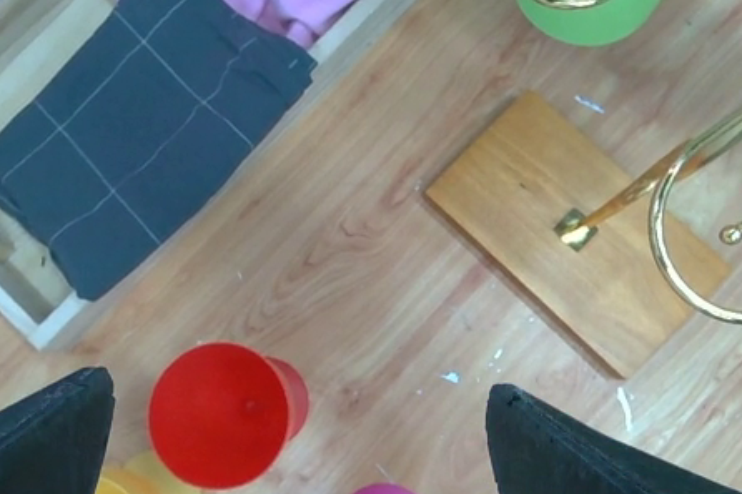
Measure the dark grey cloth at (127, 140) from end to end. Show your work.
Real size ~ 23.4 cm
Edges: (39, 239), (240, 15)
Apparent size = sqrt((240 - 39)**2 + (239 - 15)**2) = 301 px
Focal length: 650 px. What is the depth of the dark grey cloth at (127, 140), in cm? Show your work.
Distance = focal length * real size / apparent size = 650 * 23.4 / 301 = 50.5 cm
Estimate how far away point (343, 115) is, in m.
0.549
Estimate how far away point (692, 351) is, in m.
0.509
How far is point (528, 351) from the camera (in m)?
0.519
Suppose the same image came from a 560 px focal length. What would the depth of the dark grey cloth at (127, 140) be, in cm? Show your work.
Distance = focal length * real size / apparent size = 560 * 23.4 / 301 = 43.5 cm
